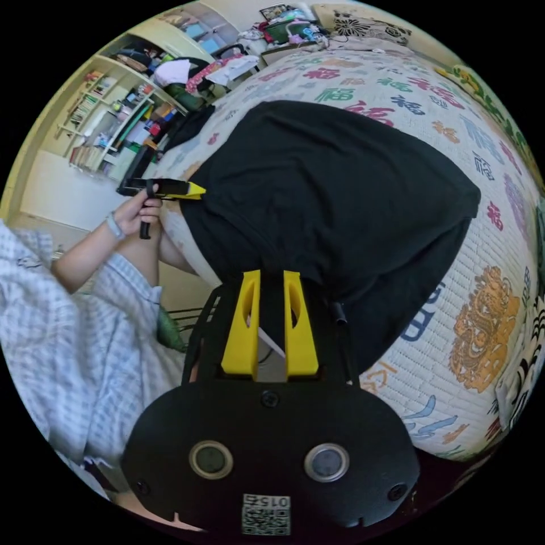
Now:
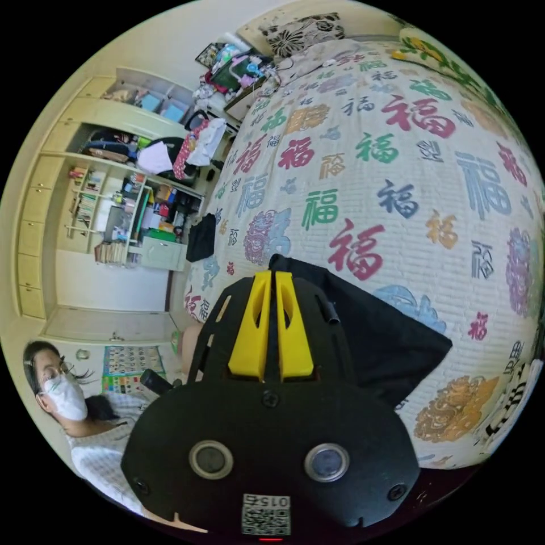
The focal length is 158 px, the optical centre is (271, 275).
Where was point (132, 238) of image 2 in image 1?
[112, 146]
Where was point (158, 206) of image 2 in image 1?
[151, 123]
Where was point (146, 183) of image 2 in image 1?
[151, 96]
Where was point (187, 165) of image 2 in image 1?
[203, 80]
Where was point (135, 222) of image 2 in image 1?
[122, 131]
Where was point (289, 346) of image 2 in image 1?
moved
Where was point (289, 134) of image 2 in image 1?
[321, 68]
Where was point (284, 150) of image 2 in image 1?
[313, 72]
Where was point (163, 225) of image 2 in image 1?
[147, 143]
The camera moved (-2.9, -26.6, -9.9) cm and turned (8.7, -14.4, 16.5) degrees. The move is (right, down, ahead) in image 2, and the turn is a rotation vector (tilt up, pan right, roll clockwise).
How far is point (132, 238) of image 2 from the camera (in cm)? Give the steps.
In image 1: (112, 146)
Lens distortion: too large to triangulate
Depth by eye ≈ 152.1 cm
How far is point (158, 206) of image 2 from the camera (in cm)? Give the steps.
In image 1: (151, 123)
Lens distortion: too large to triangulate
Depth by eye ≈ 183.0 cm
